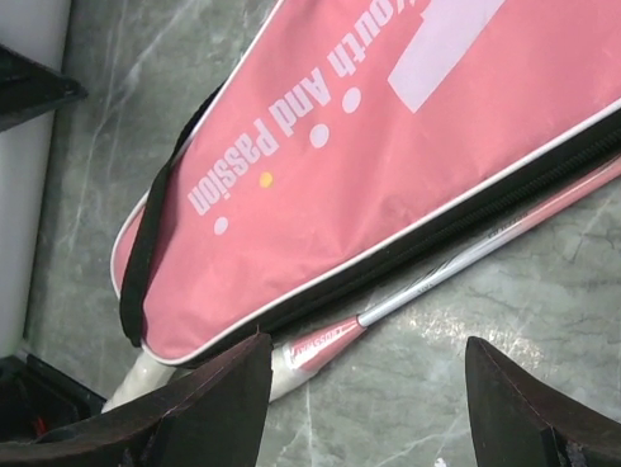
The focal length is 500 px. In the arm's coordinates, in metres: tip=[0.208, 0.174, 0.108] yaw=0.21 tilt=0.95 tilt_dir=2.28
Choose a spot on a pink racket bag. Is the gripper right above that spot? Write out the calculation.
Pink racket bag: at (388, 117)
Going straight down, the gripper lands at: (493, 312)
Error right in the picture ≈ -0.035 m
Error up in the picture ≈ 0.085 m
Picture right, in the arm's axes = (cos(yaw), sin(yaw)) = (cos(0.21), sin(0.21)) = (0.978, 0.208)
Picture up, in the arm's axes = (-sin(yaw), cos(yaw)) = (-0.208, 0.978)
Move = error right × picture right + error up × picture up = -0.035 × (0.978, 0.208) + 0.085 × (-0.208, 0.978) = (-0.052, 0.076) m
New position = tip + move = (0.208, 0.174) + (-0.052, 0.076) = (0.156, 0.250) m
Distance to move = √((-0.052)² + 0.076²) = 0.092 m
Lined up (within 0.02 m)? 0.092 ≥ 0.02, so no
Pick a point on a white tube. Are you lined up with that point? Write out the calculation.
White tube: at (24, 17)
Going straight down, the gripper lands at: (493, 312)
Error right in the picture ≈ -0.379 m
Error up in the picture ≈ 0.212 m
Picture right, in the arm's axes = (cos(yaw), sin(yaw)) = (cos(0.21), sin(0.21)) = (0.978, 0.208)
Picture up, in the arm's axes = (-sin(yaw), cos(yaw)) = (-0.208, 0.978)
Move = error right × picture right + error up × picture up = -0.379 × (0.978, 0.208) + 0.212 × (-0.208, 0.978) = (-0.415, 0.129) m
New position = tip + move = (0.208, 0.174) + (-0.415, 0.129) = (-0.207, 0.303) m
Distance to move = √((-0.415)² + 0.129²) = 0.435 m
Lined up (within 0.02 m)? 0.435 ≥ 0.02, so no
